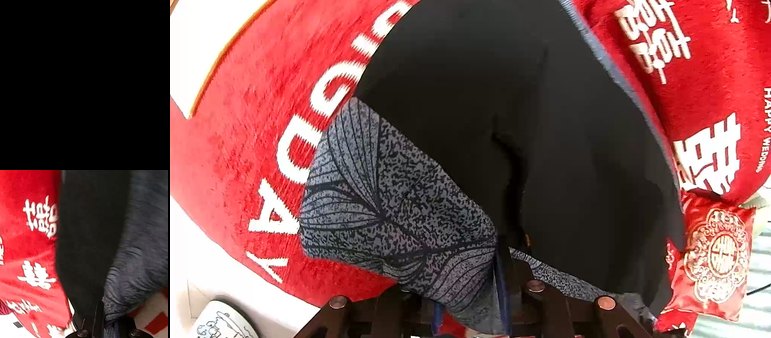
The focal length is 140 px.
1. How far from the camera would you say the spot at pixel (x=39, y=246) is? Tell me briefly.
Close to 53.9 cm.
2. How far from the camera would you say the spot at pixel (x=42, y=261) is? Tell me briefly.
Close to 58.2 cm.
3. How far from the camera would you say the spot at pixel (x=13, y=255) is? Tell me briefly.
Close to 56.9 cm.
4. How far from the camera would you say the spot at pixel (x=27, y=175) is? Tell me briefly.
Close to 37.0 cm.
